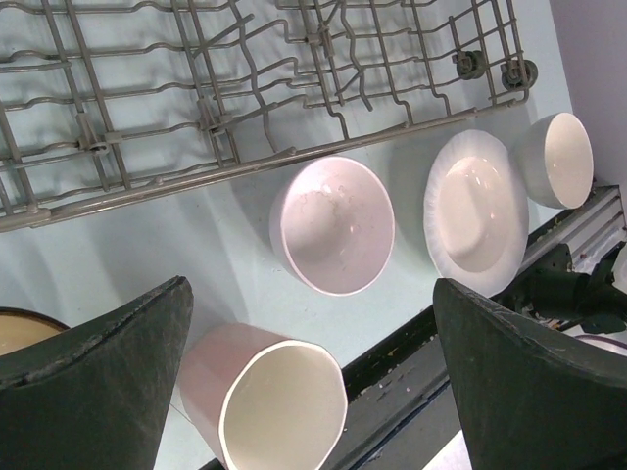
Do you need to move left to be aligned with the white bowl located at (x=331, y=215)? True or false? False.
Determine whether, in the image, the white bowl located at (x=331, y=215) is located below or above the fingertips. Above.
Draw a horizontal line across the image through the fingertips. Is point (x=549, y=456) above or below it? Below.
